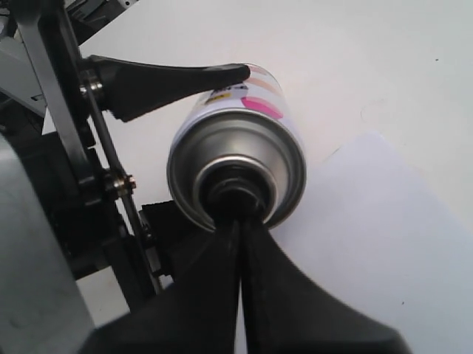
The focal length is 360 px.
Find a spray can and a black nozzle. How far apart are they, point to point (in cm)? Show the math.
Spray can: at (244, 141), depth: about 13.9 cm
Black nozzle: at (236, 193), depth: about 13.0 cm
Offset across the image: about 2.0 cm
Depth offset = 13.9 - 13.0 = 0.9 cm
Straight-line distance = sqrt(offset across the image^2 + depth offset^2) = sqrt(2.0^2 + 0.9^2) = 2.2 cm
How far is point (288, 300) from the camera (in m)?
0.069
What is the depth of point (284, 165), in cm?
14.6
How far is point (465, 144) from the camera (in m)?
0.246
